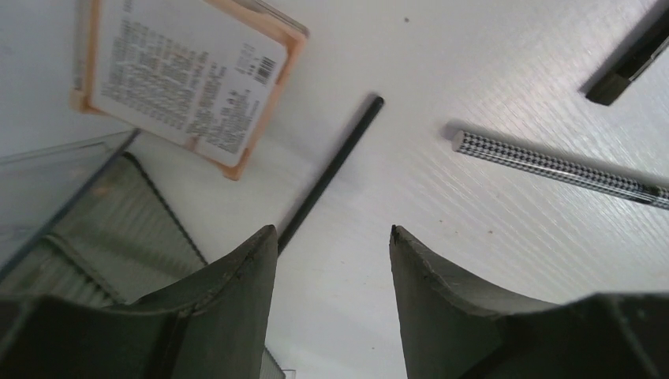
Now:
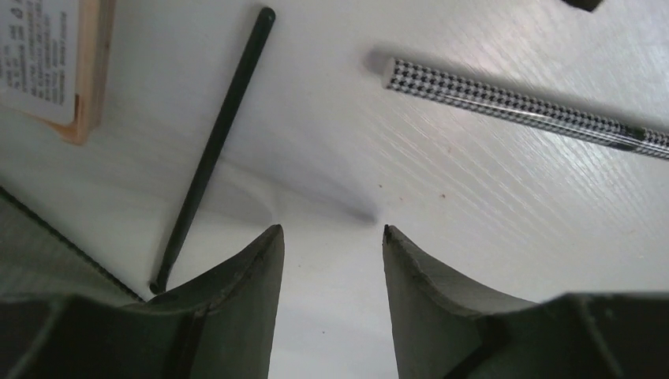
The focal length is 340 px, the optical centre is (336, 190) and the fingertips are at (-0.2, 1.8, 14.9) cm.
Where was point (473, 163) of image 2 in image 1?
[517, 207]
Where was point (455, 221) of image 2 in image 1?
[499, 253]
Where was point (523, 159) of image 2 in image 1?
[558, 206]
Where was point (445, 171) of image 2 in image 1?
[494, 212]
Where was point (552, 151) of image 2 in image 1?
[583, 201]
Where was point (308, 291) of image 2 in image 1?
[372, 306]
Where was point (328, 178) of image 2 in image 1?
[400, 213]
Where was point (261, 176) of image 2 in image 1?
[348, 208]
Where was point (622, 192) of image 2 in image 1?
[646, 237]
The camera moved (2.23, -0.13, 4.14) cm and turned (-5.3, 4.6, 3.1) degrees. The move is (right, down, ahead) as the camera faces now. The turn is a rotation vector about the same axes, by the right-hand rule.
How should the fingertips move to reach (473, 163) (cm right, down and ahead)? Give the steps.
In image 1: (517, 207)
Lens distortion: small, but the point shifts too little to triangulate reliably
Estimated depth ≈ 13.2 cm
Right of the camera = (x − centre x) × depth / focal length = (473 − 336) × 13.2 / 340 = 5.3 cm
Down from the camera = (y − centre y) × depth / focal length = (163 − 190) × 13.2 / 340 = -1.0 cm
From the fingertips = (right, down, depth) − fingertips = (5.3, -1.0, 13.2) − (-0.2, 1.8, 14.9) = (5.5, -2.8, -1.7) cm
Between the fingers? no
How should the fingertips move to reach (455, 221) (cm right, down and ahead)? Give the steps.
In image 1: (499, 253)
Lens distortion: small, but the point shifts too little to triangulate reliably
Estimated depth ≈ 15.8 cm
Right of the camera = (x − centre x) × depth / focal length = (455 − 336) × 15.8 / 340 = 5.5 cm
Down from the camera = (y − centre y) × depth / focal length = (221 − 190) × 15.8 / 340 = 1.4 cm
From the fingertips = (right, down, depth) − fingertips = (5.5, 1.4, 15.8) − (-0.2, 1.8, 14.9) = (5.7, -0.4, 0.9) cm
Between the fingers? no
